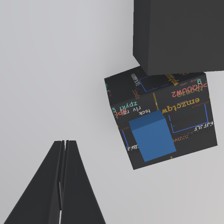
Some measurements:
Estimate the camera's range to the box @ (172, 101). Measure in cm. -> 18.3 centimetres
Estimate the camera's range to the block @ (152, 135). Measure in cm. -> 17.8 centimetres
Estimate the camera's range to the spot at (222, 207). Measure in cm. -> 32.8 centimetres
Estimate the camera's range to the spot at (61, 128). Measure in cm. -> 25.4 centimetres
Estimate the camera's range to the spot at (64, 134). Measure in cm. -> 25.8 centimetres
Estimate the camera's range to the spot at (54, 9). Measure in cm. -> 20.3 centimetres
